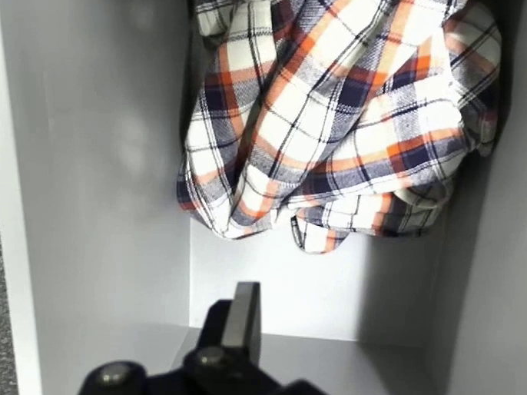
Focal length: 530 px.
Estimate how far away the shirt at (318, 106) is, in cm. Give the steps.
True size ≈ 30.8 cm
Edge pixels: (193, 106), (495, 106)
Size in pixels = 495 − 193 = 302 px
Distance = focal length × true size ÷ size in pixels = 530 × 30.8 ÷ 302 = 54.1 cm
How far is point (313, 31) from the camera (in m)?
0.49
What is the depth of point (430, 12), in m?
0.46
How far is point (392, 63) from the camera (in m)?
0.47
